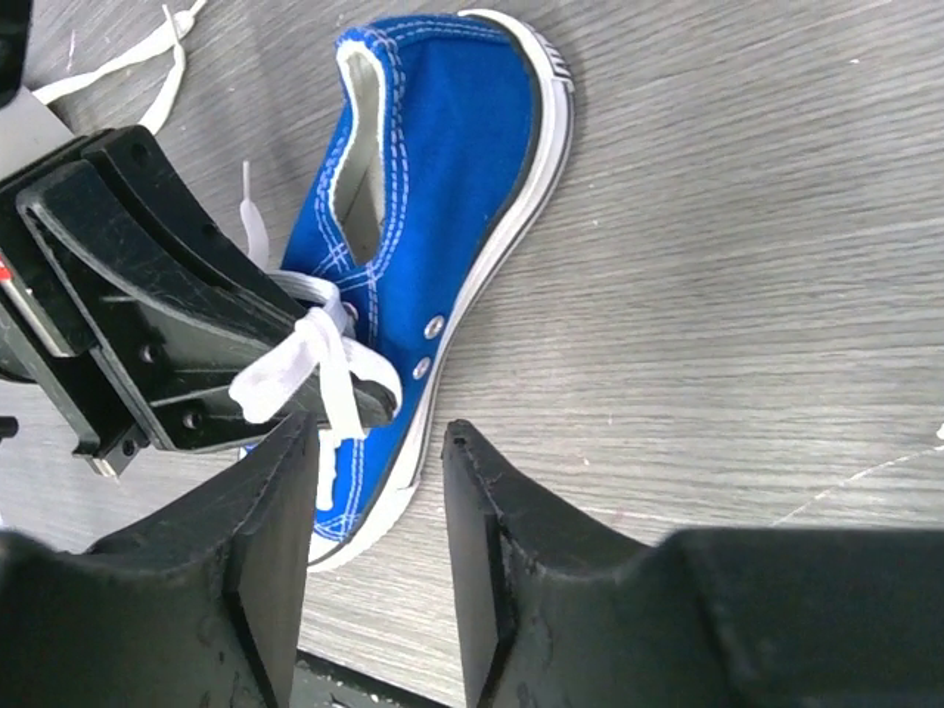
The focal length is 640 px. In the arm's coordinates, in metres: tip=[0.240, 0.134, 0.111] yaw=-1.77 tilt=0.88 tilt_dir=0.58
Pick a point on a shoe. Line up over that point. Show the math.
Shoe: at (450, 140)
Going straight down, the gripper lands at: (569, 341)
Gap right in the image ~ -0.010 m
Gap up in the image ~ 0.065 m
Image right, in the arm's axes = (cos(yaw), sin(yaw)) = (cos(-1.77), sin(-1.77)) = (-0.198, -0.980)
Image up, in the arm's axes = (-sin(yaw), cos(yaw)) = (0.980, -0.198)
Move = gap right * image right + gap up * image up = -0.010 * (-0.198, -0.980) + 0.065 * (0.980, -0.198) = (0.066, -0.003) m
Target = tip + move = (0.240, 0.134) + (0.066, -0.003) = (0.306, 0.131) m
Length of the move = sqrt(0.066**2 + (-0.003)**2) = 0.066 m
Lined up to begin with (within 0.02 m)? 0.066 >= 0.02, so no
